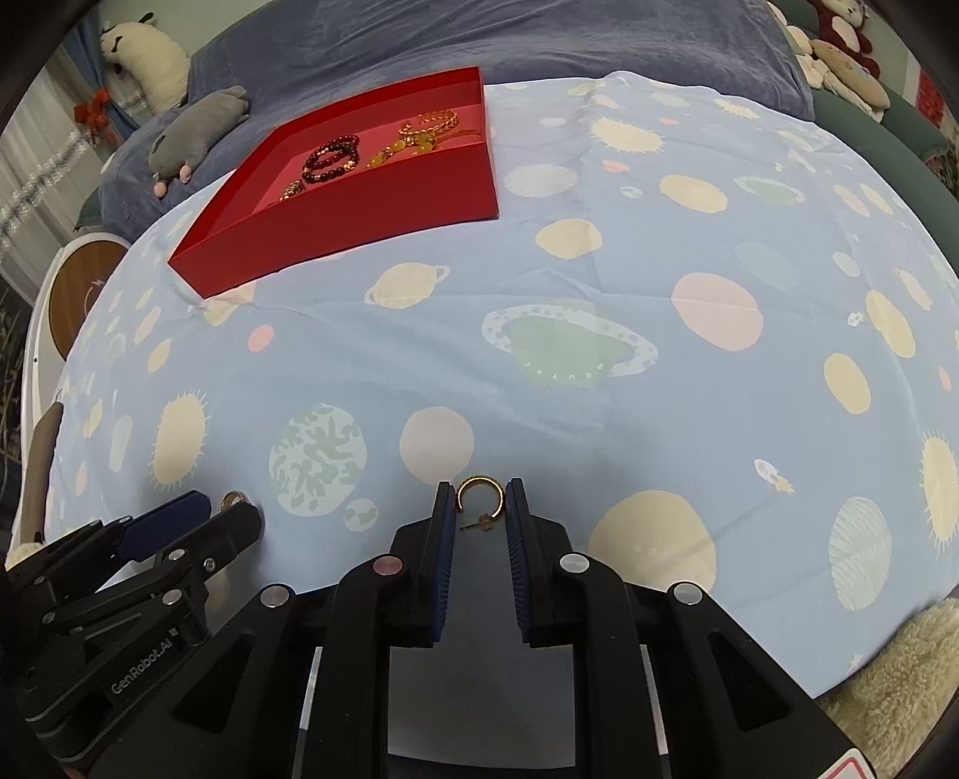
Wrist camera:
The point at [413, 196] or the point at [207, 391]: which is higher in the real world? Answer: the point at [413, 196]
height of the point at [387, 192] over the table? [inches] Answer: around 1.3 inches
